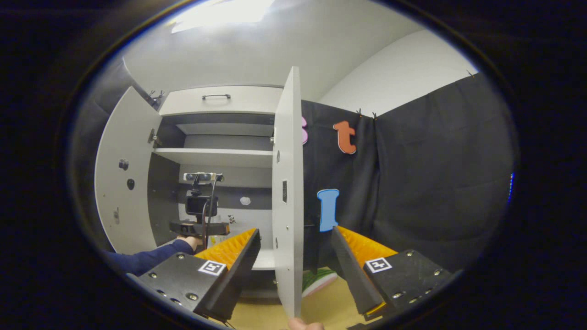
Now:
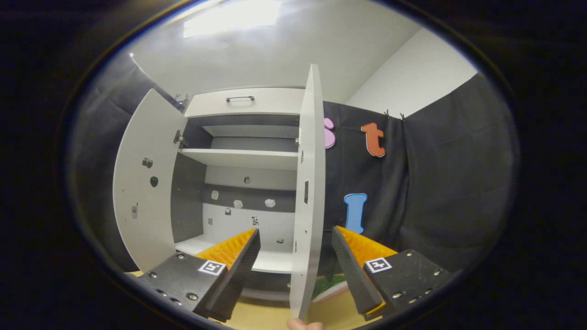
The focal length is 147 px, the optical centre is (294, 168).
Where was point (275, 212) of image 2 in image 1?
[251, 210]
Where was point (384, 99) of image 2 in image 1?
[356, 98]
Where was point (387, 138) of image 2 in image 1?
[359, 136]
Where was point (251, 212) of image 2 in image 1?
[227, 211]
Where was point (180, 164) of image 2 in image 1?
[155, 165]
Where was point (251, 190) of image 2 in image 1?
[226, 188]
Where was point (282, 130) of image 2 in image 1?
[256, 128]
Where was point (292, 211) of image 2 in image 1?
[269, 208]
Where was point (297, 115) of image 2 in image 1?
[272, 114]
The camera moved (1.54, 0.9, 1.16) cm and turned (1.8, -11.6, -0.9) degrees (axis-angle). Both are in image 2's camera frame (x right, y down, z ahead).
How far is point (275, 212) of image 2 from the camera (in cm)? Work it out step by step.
In image 1: (251, 210)
Lens distortion: too large to triangulate
Depth by eye ~ 75.5 cm
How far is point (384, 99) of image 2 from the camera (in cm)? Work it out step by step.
In image 1: (356, 98)
Lens distortion: too large to triangulate
Depth by eye ~ 113.8 cm
